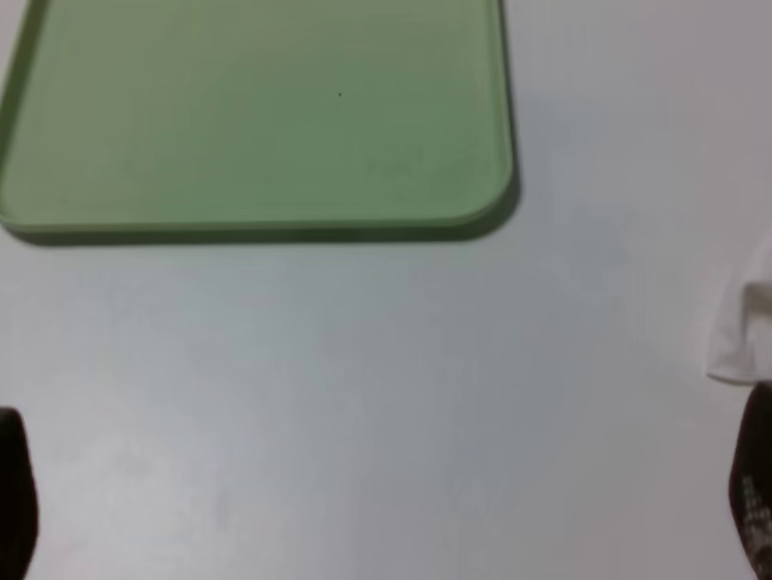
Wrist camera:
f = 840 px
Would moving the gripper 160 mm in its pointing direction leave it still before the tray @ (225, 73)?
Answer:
Yes
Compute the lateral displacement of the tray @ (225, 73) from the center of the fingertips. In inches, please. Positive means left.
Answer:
+2.5
